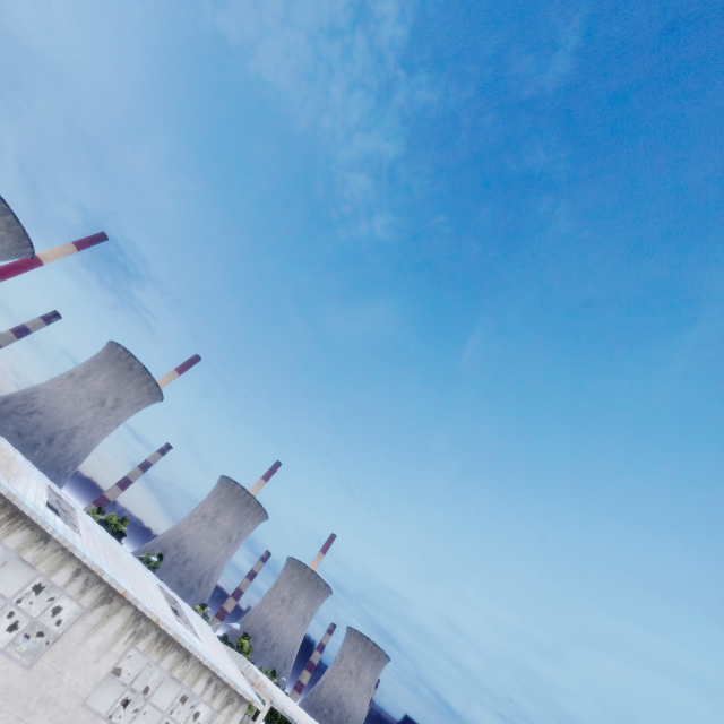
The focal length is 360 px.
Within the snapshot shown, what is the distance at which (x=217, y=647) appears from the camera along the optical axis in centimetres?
2008

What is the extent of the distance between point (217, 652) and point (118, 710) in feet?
24.7

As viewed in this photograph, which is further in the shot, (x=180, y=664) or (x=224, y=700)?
(x=224, y=700)

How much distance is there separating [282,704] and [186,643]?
27.0 metres

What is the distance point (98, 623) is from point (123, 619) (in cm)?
84

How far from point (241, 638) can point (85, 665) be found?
6188cm

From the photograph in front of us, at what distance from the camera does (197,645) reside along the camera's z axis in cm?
1653

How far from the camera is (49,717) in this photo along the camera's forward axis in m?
12.6

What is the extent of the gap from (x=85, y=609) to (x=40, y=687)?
7.67 ft

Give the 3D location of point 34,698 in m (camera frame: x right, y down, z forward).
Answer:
(-11.20, 11.51, 12.38)

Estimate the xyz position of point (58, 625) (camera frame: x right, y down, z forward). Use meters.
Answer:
(-20.79, 18.01, 24.78)

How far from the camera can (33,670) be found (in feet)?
40.8

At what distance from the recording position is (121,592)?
14.1m

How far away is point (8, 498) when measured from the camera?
12.2 m

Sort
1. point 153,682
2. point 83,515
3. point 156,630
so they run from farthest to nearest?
1. point 153,682
2. point 83,515
3. point 156,630

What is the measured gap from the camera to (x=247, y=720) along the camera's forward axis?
188 ft

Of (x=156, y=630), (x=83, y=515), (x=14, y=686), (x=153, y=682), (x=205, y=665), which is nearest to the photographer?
(x=14, y=686)

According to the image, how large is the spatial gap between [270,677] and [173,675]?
64.9 metres

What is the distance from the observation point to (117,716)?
66.2ft

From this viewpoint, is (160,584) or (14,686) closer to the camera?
(14,686)

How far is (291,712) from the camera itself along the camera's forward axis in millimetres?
34281

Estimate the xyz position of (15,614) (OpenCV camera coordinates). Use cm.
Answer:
(-2242, 1635, 2341)

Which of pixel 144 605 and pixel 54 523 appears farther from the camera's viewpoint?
pixel 144 605
